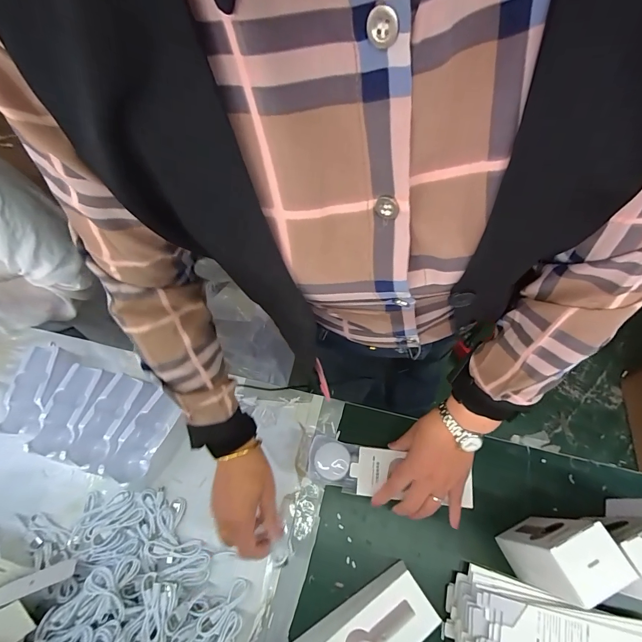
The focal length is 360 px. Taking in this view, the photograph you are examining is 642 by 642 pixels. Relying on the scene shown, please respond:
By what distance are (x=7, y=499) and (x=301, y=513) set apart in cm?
49.3

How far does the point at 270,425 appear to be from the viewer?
61.0cm

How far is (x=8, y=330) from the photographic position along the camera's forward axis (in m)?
0.724

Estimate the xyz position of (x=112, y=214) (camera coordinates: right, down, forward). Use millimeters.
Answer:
(-150, -76, 266)

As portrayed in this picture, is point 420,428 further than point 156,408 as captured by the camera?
No

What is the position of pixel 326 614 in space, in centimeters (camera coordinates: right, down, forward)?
(0.9, 40.8, 47.7)

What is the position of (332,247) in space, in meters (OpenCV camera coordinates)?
(0.007, -0.042, 0.206)

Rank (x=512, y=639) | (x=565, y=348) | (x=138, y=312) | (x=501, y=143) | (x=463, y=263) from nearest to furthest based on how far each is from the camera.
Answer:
1. (x=501, y=143)
2. (x=463, y=263)
3. (x=565, y=348)
4. (x=138, y=312)
5. (x=512, y=639)

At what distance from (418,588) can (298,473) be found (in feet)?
0.750

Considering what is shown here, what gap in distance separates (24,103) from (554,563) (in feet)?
1.881

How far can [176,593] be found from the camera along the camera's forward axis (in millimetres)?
476

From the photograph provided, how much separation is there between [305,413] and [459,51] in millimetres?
551

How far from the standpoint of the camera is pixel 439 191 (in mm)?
177

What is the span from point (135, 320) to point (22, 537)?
476mm

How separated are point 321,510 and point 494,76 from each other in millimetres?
564

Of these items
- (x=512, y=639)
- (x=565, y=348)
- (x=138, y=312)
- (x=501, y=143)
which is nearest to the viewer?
(x=501, y=143)

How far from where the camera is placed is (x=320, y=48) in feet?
0.491

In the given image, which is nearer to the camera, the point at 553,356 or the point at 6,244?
the point at 553,356

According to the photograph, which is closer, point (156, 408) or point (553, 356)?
point (553, 356)

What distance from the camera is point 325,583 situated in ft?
1.640

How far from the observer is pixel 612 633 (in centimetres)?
39.8

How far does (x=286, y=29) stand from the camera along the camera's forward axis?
14.5 cm

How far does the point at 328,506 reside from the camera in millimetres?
545
